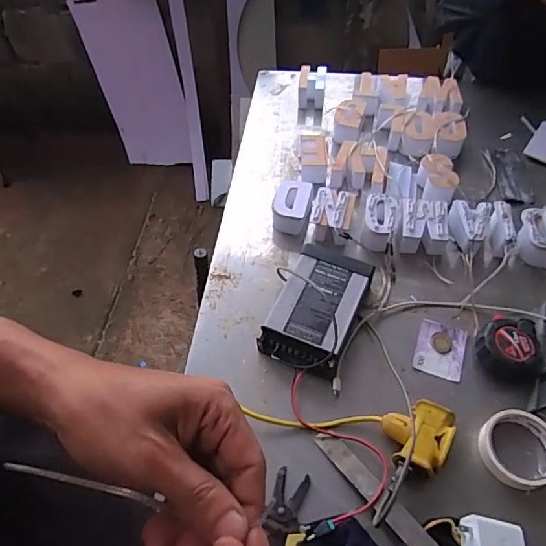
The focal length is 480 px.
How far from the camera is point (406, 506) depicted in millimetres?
544

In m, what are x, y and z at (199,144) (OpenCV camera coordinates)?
(-0.302, -0.528, 1.959)

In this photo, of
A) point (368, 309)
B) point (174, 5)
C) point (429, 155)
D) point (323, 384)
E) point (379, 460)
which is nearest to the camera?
point (379, 460)

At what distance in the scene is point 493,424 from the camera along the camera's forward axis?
60.3 centimetres

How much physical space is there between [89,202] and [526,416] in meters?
1.88

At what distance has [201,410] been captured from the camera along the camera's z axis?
0.805 ft

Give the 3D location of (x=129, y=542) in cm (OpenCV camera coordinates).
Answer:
(-8.7, 16.3, 28.6)

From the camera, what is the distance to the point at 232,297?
0.73m

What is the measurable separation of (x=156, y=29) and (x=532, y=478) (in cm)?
177.7

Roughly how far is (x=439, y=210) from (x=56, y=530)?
68.0 centimetres

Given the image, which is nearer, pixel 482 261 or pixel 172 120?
pixel 482 261

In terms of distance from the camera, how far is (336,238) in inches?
30.44

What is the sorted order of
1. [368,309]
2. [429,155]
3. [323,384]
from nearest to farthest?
[323,384]
[368,309]
[429,155]

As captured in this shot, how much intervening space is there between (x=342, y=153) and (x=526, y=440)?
1.785 ft

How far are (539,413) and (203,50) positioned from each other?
5.363 ft

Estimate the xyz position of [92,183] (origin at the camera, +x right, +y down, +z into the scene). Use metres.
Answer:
(-0.790, -0.392, 2.100)

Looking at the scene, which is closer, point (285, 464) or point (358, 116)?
point (285, 464)

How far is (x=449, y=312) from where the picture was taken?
2.342 ft

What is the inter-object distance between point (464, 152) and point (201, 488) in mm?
888

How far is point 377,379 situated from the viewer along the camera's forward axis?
2.068 ft

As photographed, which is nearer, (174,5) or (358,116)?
(358,116)

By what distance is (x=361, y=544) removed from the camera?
1.681 feet

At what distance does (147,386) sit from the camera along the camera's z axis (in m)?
0.24
